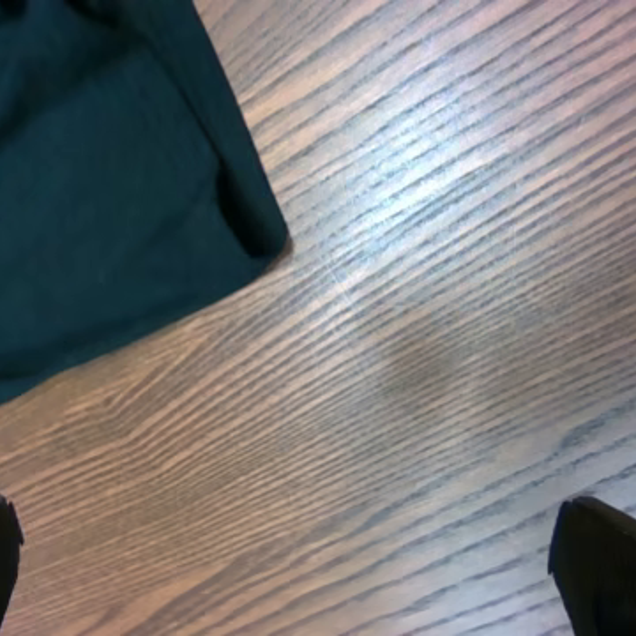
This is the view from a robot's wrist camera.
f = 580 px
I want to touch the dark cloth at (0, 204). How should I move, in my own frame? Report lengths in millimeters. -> 136 mm to the left, 7 mm up and 196 mm forward, gripper frame.
